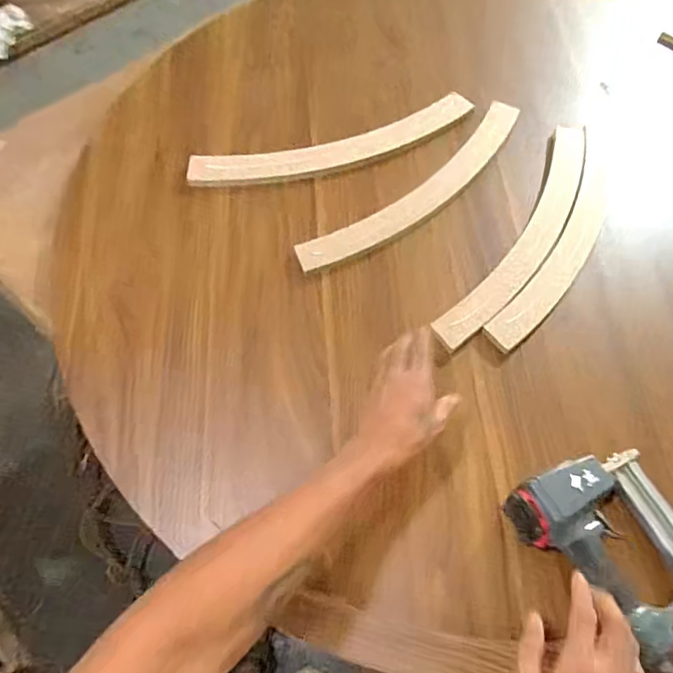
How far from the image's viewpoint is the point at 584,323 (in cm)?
68.9

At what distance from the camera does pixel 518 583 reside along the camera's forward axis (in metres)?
0.536

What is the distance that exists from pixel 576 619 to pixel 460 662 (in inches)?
6.68

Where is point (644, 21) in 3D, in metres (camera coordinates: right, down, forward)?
(0.607, -0.615, 1.042)

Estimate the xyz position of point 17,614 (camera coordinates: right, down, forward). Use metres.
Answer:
(-0.827, 0.733, 1.444)

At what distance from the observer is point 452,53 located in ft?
3.143

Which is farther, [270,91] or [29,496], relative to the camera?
[29,496]

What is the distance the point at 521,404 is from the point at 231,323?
0.385 m

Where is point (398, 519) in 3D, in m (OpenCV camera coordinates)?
(0.069, 0.202, 0.571)

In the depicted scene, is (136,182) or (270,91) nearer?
(136,182)

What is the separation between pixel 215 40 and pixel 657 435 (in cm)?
92.5

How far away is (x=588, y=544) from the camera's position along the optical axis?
0.499 metres

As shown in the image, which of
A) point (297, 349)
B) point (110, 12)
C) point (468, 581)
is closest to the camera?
point (468, 581)

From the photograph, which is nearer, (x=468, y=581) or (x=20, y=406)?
(x=468, y=581)

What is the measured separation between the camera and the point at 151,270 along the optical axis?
0.757m

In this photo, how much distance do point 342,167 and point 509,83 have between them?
336mm

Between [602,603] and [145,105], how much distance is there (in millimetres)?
928

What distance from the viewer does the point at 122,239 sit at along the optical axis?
0.784 metres

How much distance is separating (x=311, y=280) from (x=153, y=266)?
0.698ft

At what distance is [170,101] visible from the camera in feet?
2.996

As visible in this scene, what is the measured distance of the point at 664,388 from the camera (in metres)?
0.658

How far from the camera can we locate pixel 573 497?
517mm

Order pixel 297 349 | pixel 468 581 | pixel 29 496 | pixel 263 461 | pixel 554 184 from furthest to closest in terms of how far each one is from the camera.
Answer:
pixel 29 496, pixel 554 184, pixel 297 349, pixel 263 461, pixel 468 581
